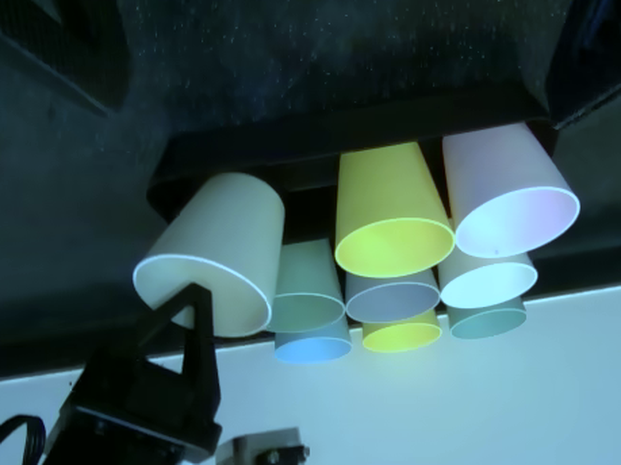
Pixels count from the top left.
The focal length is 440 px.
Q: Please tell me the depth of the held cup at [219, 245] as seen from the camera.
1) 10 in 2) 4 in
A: 1
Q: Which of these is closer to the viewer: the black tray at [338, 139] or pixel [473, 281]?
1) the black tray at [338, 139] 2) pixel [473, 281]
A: 1
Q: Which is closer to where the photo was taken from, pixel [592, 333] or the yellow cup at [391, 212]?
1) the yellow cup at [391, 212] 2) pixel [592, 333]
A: 1
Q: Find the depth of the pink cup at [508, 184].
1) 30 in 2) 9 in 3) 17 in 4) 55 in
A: 2
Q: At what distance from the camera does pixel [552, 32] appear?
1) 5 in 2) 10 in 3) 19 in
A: 2
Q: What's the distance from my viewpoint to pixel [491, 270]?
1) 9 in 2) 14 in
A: 2
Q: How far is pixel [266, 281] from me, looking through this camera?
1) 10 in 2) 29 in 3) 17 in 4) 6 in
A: 1
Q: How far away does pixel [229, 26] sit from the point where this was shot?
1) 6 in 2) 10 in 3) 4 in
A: 2
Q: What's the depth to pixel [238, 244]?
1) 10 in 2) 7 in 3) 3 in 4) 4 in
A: 1
